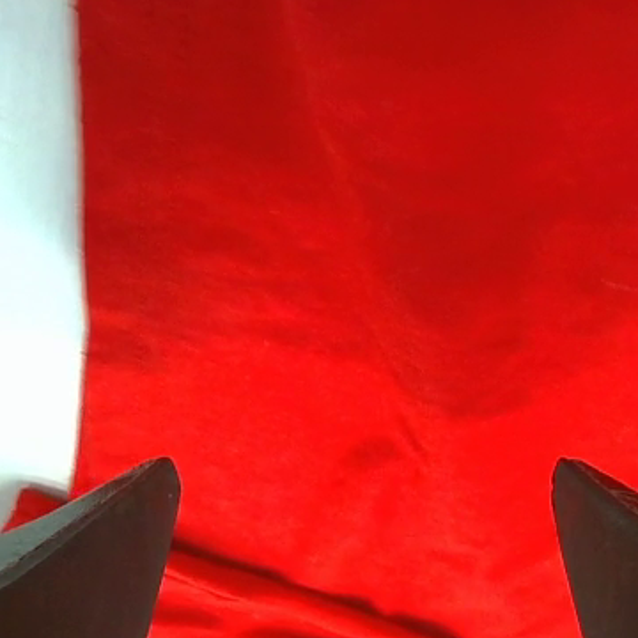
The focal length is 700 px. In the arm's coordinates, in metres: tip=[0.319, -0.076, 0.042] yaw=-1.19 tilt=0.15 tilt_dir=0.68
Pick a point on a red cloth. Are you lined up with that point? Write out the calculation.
Red cloth: at (445, 222)
Where the gripper would land: (369, 383)
Offset right in the picture ≈ 0.015 m
Offset up in the picture ≈ 0.043 m
Picture right, in the arm's axes = (cos(yaw), sin(yaw)) = (cos(-1.19), sin(-1.19)) = (0.372, -0.928)
Picture up, in the arm's axes = (-sin(yaw), cos(yaw)) = (0.928, 0.372)
Move = offset right · picture right + offset up · picture up = 0.015 · (0.372, -0.928) + 0.043 · (0.928, 0.372) = (0.045, 0.002) m
New position = tip + move = (0.319, -0.076) + (0.045, 0.002) = (0.364, -0.074) m
Distance to move = √(0.045² + 0.002²) = 0.045 m
Lined up (within 0.02 m)? 0.045 ≥ 0.02, so no
